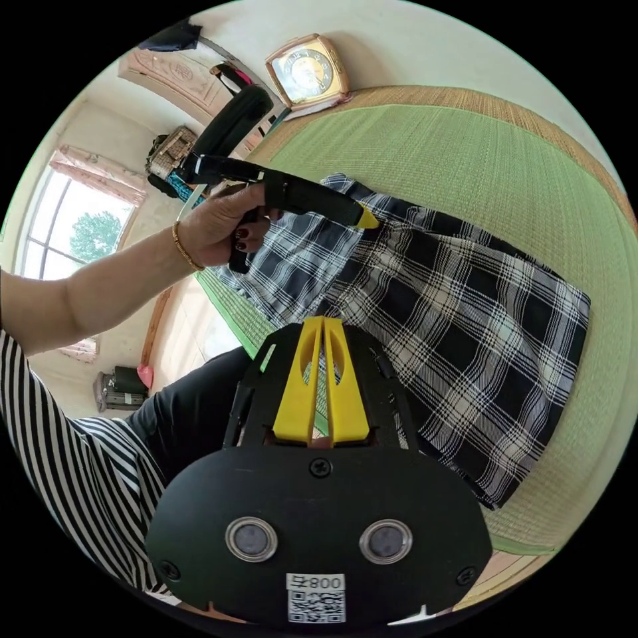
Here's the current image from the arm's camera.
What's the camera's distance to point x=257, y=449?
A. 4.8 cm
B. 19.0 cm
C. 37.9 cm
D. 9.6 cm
A.
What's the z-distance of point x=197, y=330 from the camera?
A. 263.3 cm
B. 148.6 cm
B.
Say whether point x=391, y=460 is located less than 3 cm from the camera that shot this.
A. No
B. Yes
A.
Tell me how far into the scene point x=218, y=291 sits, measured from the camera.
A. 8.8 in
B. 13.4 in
B.
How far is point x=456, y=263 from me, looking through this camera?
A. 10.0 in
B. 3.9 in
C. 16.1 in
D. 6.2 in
D.
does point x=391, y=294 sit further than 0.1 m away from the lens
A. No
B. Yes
B.
